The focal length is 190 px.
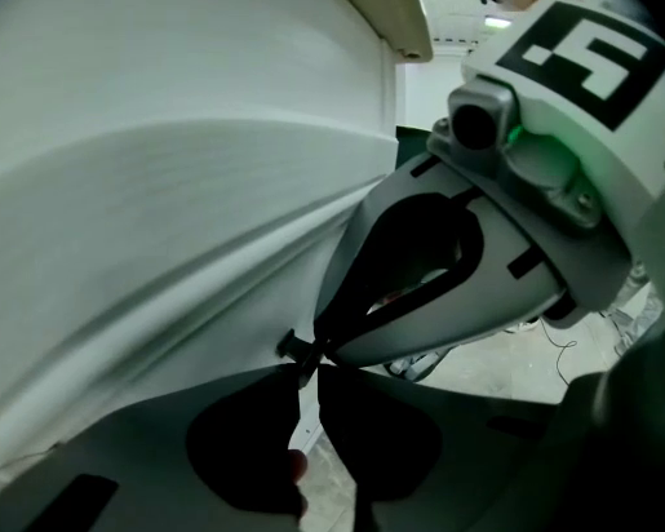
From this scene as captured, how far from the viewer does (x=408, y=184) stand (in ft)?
0.380

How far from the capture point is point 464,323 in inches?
3.15

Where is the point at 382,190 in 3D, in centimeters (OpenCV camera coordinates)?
(3.3, -4.9, 12.3)

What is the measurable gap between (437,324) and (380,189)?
0.292 ft

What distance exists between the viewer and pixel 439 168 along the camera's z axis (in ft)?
0.360

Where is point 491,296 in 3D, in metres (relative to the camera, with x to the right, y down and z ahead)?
(0.073, 0.013, 0.077)

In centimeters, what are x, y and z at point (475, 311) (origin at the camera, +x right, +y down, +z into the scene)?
(6.6, 2.0, 7.9)

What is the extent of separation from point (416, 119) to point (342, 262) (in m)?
2.982

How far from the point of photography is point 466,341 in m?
0.079

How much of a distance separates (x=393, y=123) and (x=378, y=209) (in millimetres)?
111

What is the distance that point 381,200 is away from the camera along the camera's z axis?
0.120 meters

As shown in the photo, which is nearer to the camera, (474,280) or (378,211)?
(474,280)

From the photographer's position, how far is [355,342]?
0.100 m

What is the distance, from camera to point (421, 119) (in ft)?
6.782

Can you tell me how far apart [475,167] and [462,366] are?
0.792 metres

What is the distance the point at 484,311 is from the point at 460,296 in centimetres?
1.3

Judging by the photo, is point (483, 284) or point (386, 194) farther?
point (386, 194)

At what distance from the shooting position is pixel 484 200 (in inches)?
3.48

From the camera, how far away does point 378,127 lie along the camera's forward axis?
0.133 m
